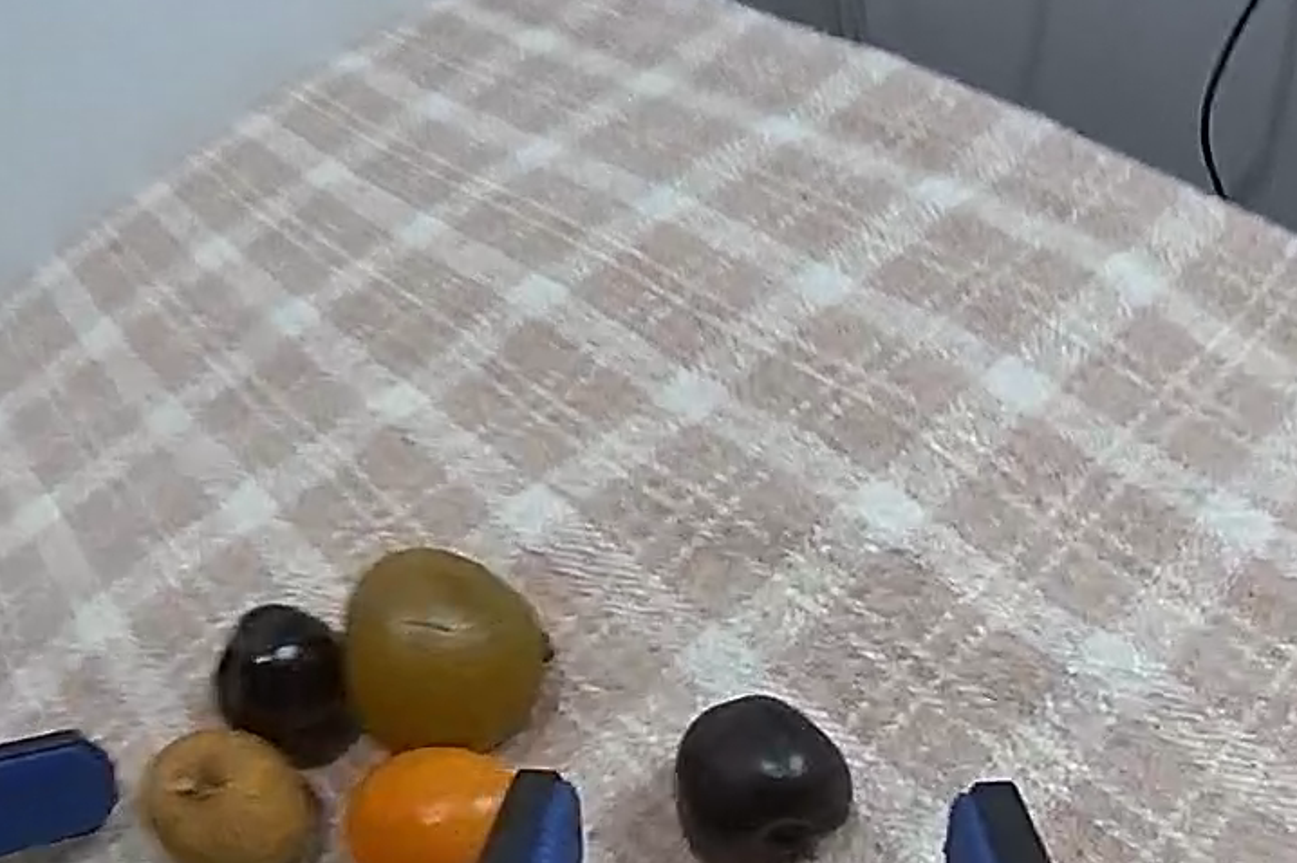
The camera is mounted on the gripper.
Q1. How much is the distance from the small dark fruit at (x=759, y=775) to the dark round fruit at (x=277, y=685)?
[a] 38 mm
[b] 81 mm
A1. [b]

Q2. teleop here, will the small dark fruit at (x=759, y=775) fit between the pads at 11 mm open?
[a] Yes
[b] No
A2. [b]

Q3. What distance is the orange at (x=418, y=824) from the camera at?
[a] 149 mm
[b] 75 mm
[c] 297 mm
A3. [a]

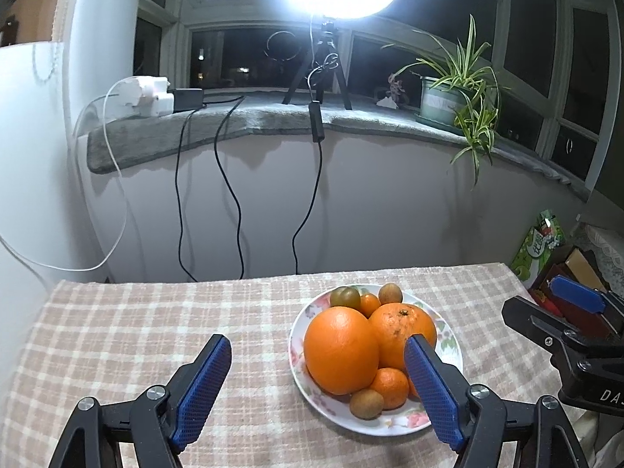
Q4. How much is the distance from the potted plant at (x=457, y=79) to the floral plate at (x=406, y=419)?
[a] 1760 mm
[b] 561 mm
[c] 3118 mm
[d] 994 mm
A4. [b]

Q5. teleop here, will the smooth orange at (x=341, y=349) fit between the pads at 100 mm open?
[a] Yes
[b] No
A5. [a]

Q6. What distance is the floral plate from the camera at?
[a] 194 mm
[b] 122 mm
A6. [a]

